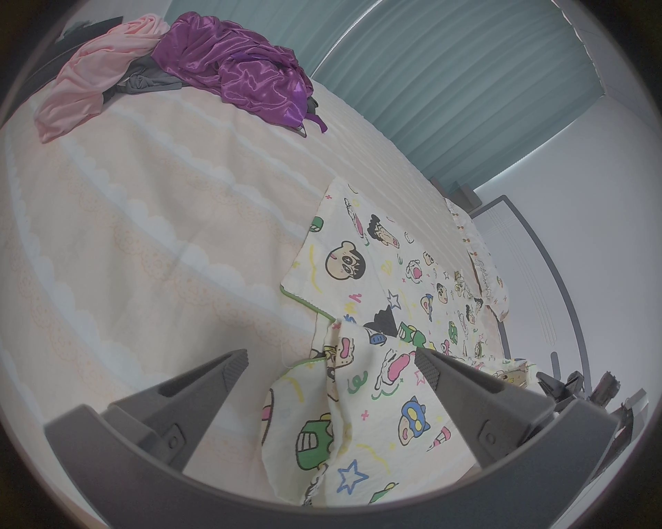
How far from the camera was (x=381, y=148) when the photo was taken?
24.33 inches

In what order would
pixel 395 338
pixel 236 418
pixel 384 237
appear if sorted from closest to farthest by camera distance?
1. pixel 236 418
2. pixel 395 338
3. pixel 384 237

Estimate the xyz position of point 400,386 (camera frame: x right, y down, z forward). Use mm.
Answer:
(66, 113, 139)

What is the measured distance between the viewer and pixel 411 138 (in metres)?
1.134

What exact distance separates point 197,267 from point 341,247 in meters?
0.127

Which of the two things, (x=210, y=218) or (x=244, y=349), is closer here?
(x=244, y=349)

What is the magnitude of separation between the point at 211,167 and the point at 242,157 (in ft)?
0.131

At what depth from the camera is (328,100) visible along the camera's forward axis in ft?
1.933

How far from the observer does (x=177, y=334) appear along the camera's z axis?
0.253ft

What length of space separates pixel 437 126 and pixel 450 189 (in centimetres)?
63.7

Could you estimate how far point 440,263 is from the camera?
391mm

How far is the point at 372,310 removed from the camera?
16.0 cm

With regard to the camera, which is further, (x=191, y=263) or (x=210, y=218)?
(x=210, y=218)

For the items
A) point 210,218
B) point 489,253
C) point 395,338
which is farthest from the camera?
point 489,253

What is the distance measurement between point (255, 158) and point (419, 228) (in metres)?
0.377

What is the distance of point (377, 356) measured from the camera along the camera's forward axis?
0.134 metres

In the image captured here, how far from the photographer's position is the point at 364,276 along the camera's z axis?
0.176m

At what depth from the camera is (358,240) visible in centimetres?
19.9

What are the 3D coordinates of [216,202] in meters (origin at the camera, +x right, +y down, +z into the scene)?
(-0.092, -0.050, 0.125)

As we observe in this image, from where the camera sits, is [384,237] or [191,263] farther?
[384,237]

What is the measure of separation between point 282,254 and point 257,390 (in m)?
0.100

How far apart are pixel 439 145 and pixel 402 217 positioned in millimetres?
1371

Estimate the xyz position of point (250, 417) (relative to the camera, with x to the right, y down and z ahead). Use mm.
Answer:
(-45, 88, 78)
